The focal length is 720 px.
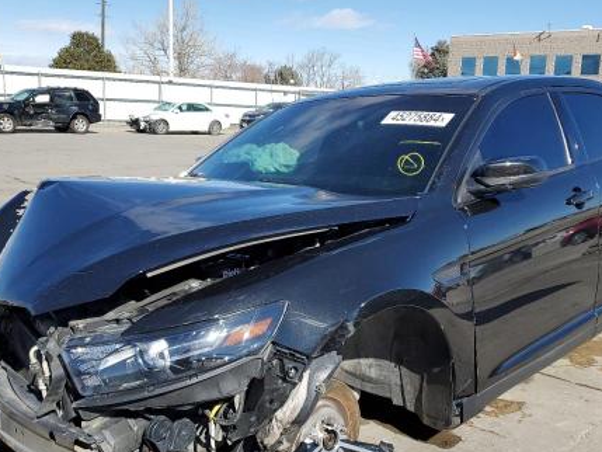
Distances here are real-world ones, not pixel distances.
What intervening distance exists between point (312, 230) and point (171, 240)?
0.53 m

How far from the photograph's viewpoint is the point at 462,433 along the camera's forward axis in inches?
149

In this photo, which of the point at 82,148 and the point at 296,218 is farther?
the point at 82,148

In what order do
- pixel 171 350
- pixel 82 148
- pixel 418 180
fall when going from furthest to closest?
pixel 82 148 → pixel 418 180 → pixel 171 350

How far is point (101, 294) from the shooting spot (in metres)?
2.32

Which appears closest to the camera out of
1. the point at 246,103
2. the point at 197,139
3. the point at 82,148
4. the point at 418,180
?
the point at 418,180

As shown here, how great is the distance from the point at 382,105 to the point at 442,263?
1.23m

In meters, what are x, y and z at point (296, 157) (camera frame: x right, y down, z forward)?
(-0.02, -0.36, 3.82)

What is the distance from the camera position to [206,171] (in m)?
4.05

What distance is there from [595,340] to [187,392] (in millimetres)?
3981

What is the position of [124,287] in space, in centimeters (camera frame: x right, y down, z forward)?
(-58, 20, 237)

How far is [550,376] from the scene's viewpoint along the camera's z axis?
458 cm

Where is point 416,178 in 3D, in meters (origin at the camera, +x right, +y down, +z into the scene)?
(0.52, -0.21, 3.27)

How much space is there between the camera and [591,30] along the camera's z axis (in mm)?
52194

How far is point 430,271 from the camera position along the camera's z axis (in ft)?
9.51

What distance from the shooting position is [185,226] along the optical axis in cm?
255

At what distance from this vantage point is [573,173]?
3.94m

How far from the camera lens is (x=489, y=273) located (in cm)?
320

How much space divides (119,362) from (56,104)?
2852cm

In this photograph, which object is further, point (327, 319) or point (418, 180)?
point (418, 180)

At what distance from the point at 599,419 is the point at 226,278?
2576mm

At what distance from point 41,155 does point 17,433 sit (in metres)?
18.4

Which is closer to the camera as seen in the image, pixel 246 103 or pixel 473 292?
pixel 473 292
